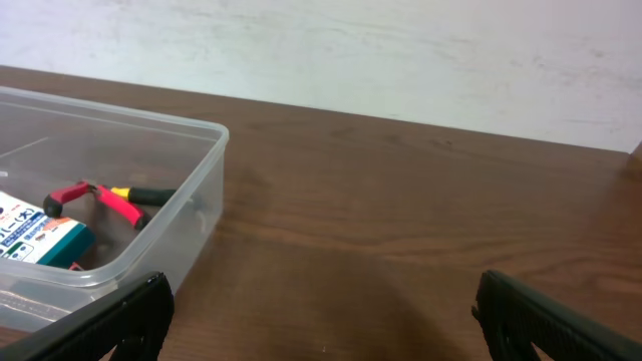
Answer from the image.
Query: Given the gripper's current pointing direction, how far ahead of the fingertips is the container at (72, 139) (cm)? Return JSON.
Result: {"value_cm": 26.1}
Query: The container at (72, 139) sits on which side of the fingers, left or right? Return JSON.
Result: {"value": "left"}
